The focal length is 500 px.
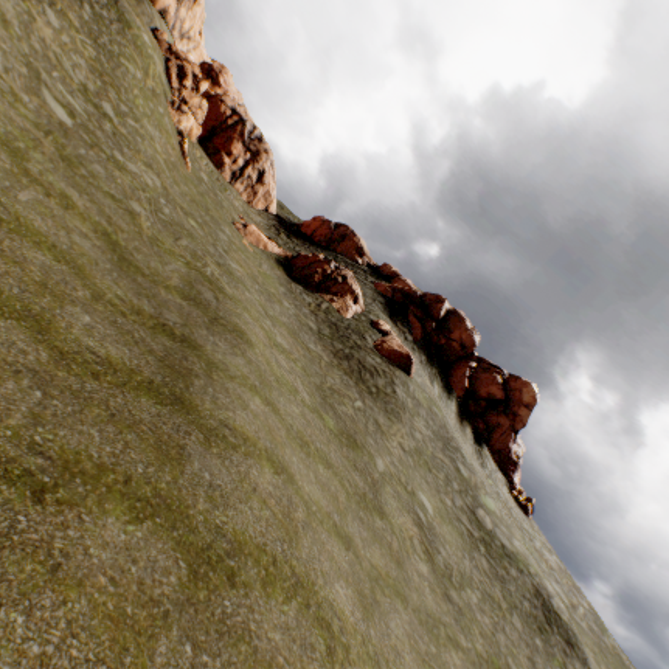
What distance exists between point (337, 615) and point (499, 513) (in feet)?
71.5

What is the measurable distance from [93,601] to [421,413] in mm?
23977

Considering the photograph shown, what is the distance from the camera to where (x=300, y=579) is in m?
8.80

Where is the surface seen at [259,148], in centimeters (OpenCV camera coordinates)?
(-636, -1580, 4340)

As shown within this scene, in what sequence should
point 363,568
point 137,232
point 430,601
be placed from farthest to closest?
point 137,232
point 430,601
point 363,568

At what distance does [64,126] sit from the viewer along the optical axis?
17.3m

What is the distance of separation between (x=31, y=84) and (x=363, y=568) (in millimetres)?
18468

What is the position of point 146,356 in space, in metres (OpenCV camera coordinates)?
(-4.09, 0.50, 10.81)

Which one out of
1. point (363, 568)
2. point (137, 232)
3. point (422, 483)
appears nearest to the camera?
point (363, 568)

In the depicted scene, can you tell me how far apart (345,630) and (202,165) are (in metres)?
33.3

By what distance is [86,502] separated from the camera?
6.40 metres

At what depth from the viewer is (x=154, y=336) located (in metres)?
11.9

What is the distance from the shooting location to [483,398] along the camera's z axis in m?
46.2

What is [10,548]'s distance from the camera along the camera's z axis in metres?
5.27

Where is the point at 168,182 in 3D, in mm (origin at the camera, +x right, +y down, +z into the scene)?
(-7854, -7134, 23933)

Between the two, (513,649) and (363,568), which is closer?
(363,568)

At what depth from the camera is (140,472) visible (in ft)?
24.8

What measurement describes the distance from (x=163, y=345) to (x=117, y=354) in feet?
6.25

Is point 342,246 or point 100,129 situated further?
point 342,246

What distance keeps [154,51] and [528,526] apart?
4301cm

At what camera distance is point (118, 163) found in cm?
1945

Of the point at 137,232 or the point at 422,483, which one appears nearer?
the point at 137,232

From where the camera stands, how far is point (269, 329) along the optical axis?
20647 millimetres
